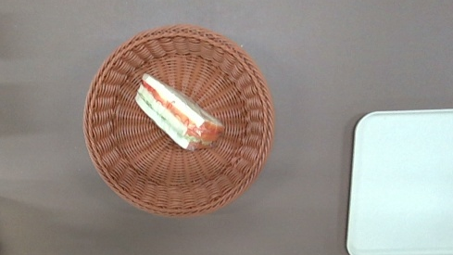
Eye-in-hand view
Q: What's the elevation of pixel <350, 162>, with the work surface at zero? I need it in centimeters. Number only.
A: 0.0
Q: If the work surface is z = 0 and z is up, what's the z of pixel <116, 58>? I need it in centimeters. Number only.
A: 5.7
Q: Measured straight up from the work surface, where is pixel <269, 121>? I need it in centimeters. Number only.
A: 5.8
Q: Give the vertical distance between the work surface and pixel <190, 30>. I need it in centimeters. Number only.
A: 5.8
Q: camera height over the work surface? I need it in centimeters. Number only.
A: 60.9
